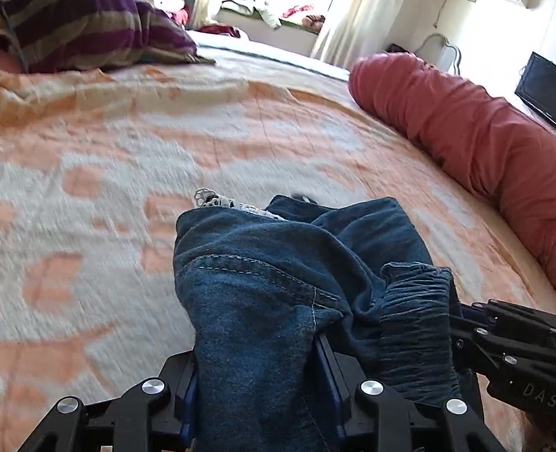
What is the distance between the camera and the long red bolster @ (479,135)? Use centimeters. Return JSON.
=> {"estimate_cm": 59.6}
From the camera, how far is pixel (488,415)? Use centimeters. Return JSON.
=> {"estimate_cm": 17.3}
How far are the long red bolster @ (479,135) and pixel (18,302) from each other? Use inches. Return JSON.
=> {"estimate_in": 34.7}
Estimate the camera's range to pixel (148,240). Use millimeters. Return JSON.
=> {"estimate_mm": 222}
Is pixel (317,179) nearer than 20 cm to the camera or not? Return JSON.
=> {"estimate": false}
